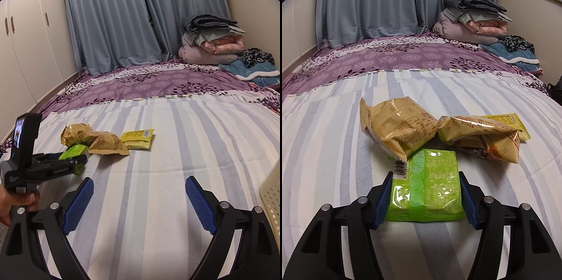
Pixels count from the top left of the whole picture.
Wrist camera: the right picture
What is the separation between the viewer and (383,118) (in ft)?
0.343

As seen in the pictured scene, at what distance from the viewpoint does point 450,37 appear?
886mm

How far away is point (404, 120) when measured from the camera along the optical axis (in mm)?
105

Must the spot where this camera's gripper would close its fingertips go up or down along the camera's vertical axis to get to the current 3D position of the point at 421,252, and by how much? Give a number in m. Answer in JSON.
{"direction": "down", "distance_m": 0.061}

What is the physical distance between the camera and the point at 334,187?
0.379 ft

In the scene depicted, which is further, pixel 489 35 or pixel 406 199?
pixel 489 35

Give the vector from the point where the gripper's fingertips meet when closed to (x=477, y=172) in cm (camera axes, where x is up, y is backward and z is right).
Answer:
(0.0, -0.4, 5.8)

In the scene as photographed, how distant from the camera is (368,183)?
0.406ft

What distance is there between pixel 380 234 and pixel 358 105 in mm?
202

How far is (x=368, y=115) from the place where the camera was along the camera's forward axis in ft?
0.354

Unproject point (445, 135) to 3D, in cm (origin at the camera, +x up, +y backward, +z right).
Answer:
(0.4, -11.9, 2.1)

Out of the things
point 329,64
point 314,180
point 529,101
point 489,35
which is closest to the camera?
point 314,180

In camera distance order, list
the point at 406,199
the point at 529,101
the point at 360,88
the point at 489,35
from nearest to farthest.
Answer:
the point at 406,199
the point at 529,101
the point at 360,88
the point at 489,35

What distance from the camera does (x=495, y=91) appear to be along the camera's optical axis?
27.1 cm

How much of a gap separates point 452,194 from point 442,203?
0.036ft

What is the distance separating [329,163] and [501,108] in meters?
0.294

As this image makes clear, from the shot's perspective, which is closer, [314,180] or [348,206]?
[348,206]

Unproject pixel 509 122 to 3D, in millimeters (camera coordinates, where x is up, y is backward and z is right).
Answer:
(27, -169, 132)

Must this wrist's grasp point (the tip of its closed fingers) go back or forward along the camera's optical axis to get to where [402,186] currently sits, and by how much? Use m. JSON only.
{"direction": "back", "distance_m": 0.032}

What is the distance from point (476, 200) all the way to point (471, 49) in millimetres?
1028

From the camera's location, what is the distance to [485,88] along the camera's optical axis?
0.272 meters

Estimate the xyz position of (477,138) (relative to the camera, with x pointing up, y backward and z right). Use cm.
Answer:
(0.1, -12.1, 5.4)

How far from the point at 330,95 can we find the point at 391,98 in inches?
9.50

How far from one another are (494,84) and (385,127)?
13.41 inches

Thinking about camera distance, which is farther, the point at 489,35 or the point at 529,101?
the point at 489,35

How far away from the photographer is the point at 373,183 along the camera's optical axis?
0.123 meters

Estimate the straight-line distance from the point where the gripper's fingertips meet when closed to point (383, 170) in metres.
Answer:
0.044
